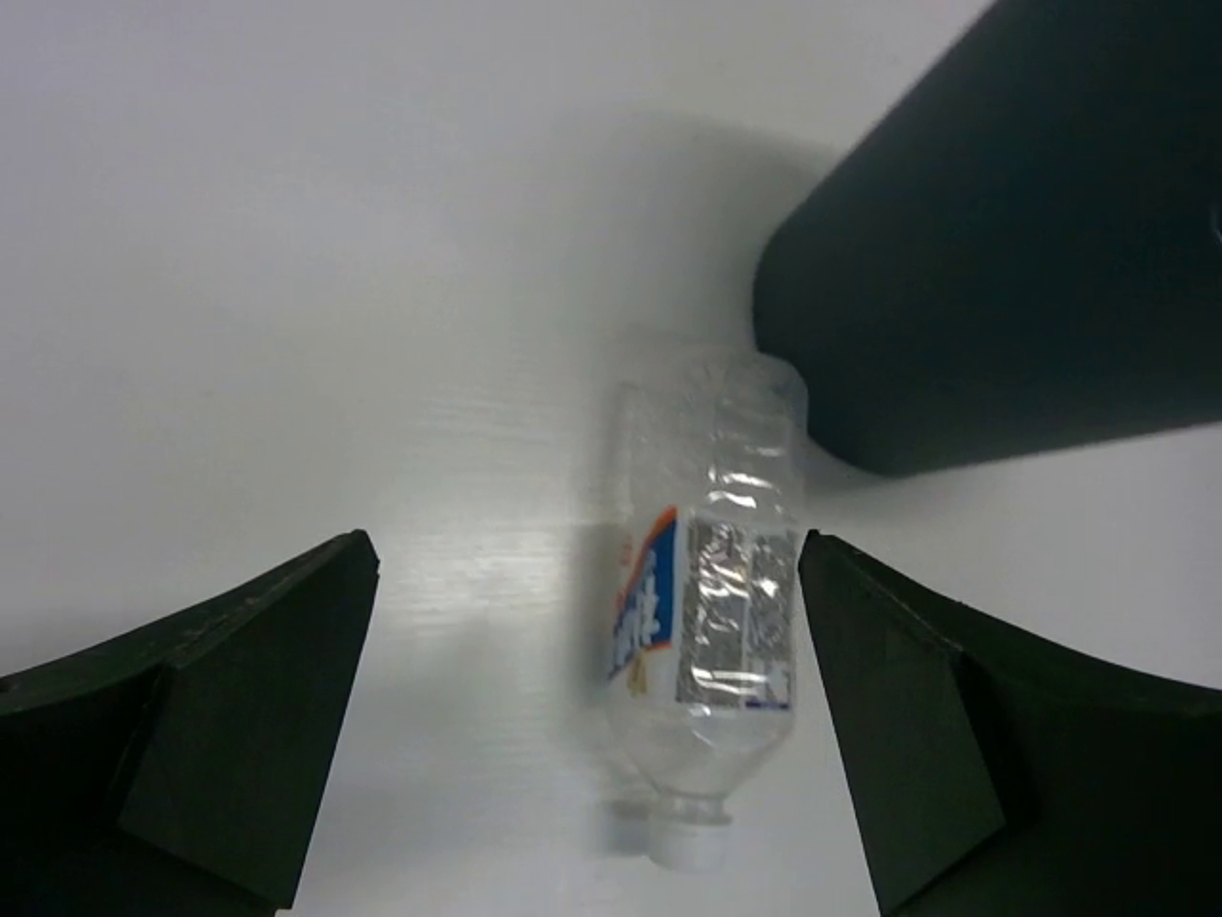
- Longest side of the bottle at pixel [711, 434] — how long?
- approx. 19.4 cm
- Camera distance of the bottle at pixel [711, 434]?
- approx. 29.0 cm
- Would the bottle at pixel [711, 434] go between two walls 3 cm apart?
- nope
